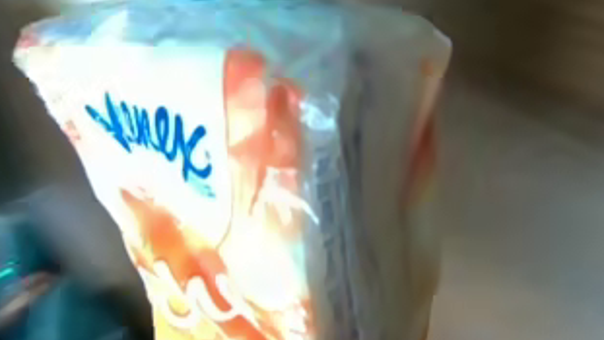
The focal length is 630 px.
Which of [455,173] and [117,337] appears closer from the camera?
[455,173]

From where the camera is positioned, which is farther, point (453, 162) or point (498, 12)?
point (453, 162)

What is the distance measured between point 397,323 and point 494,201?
0.061 metres

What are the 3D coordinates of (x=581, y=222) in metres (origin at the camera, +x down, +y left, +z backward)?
(0.009, -0.050, -0.108)

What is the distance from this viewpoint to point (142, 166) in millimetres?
70

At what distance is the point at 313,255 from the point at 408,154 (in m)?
0.016

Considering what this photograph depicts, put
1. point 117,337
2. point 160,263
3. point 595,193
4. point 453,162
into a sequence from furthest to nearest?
point 117,337 → point 453,162 → point 595,193 → point 160,263

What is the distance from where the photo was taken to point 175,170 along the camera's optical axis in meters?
0.067

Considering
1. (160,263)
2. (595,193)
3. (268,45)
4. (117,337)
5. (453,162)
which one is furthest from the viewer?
(117,337)

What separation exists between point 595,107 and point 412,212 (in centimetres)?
4.6

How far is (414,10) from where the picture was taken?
0.115m

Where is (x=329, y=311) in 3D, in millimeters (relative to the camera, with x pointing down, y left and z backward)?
(14, -3, -61)

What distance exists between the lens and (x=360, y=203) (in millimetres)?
58

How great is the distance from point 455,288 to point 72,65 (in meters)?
0.105

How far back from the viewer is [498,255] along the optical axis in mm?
129

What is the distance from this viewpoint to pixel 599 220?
4.13 inches

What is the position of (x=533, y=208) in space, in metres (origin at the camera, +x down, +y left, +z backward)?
(0.007, -0.044, -0.115)

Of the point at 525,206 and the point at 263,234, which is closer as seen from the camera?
the point at 263,234

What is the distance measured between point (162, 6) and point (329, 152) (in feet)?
0.085

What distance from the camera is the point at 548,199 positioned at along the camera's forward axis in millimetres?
111

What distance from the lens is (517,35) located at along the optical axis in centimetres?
10.0

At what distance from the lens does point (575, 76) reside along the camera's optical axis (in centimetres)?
9.5

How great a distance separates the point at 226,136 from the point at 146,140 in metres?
0.012
